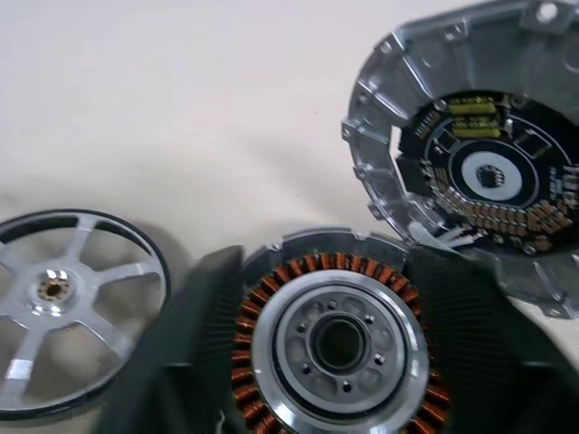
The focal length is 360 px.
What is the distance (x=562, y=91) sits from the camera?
74 millimetres

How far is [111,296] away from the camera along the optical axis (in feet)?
0.516

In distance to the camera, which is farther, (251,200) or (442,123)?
(251,200)

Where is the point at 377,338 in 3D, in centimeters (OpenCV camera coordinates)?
(3.2, 4.3, 12.3)

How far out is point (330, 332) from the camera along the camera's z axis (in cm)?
12.5

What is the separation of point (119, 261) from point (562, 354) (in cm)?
16.3

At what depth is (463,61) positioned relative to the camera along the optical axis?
0.083 metres

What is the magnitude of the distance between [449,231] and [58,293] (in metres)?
0.144

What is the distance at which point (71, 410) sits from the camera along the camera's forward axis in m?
0.116

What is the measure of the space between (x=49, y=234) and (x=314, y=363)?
139 millimetres

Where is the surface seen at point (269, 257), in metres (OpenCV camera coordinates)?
(-0.007, 0.017, 0.144)

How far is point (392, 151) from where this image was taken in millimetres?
118

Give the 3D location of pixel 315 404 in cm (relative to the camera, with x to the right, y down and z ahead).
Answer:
(0.9, 6.0, 11.1)

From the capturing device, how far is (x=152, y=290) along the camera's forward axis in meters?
0.158

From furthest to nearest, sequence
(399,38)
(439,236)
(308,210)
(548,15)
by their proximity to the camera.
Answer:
(308,210) > (439,236) > (399,38) > (548,15)

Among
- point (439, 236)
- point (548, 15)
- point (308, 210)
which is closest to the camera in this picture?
point (548, 15)

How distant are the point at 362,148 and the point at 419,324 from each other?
0.065 m

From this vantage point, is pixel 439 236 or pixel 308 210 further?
pixel 308 210

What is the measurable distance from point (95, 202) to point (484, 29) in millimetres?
177

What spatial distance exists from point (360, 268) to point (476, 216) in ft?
0.160

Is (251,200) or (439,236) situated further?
(251,200)

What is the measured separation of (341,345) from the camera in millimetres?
122

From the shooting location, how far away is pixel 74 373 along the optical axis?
13.9 cm
